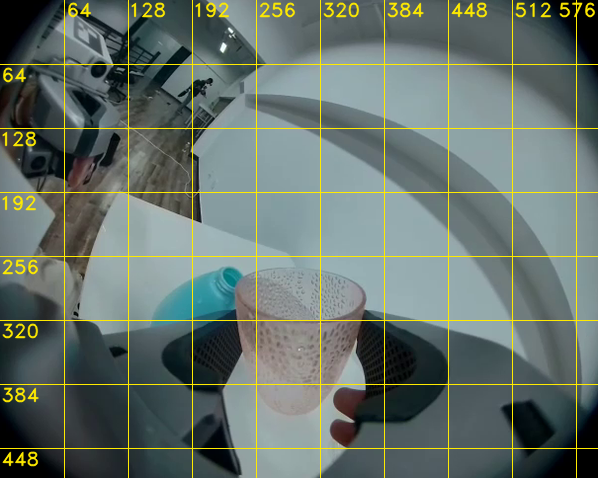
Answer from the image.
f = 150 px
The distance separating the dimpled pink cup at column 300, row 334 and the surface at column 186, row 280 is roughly 25.1 cm.
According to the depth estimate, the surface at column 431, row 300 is 39.3 cm from the camera.
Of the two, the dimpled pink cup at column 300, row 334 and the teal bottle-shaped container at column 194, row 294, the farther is the teal bottle-shaped container.
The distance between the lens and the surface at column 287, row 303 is 10.3 cm.
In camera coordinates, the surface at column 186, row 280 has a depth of 21.1 cm.
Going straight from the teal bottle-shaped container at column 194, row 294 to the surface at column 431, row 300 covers 63.8 cm.
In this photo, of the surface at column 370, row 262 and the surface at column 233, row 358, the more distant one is the surface at column 370, row 262.
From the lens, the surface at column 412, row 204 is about 50.8 cm away.
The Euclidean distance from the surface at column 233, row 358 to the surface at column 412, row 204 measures 69.4 cm.
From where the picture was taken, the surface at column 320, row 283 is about 10.4 cm away.
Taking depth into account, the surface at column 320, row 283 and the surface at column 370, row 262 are 51.2 cm apart.
